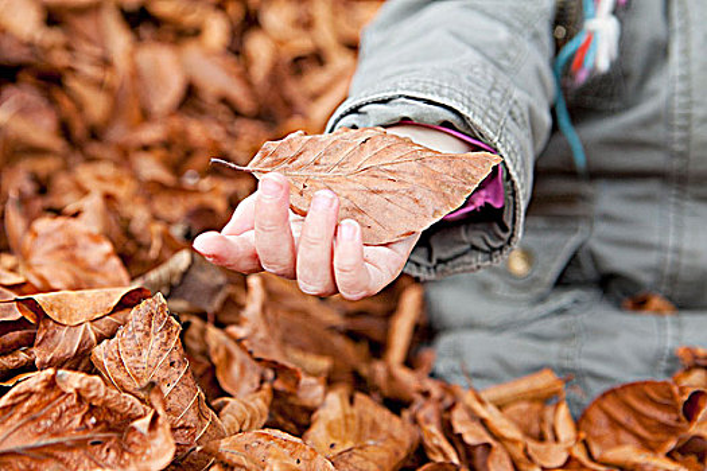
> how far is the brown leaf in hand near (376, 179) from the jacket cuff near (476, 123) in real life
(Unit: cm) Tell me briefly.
Looks like 7.3 centimeters.
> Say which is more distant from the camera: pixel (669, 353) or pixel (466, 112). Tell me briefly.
Pixel (669, 353) is more distant.
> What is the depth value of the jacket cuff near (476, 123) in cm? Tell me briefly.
Its depth is about 41.0 centimeters.
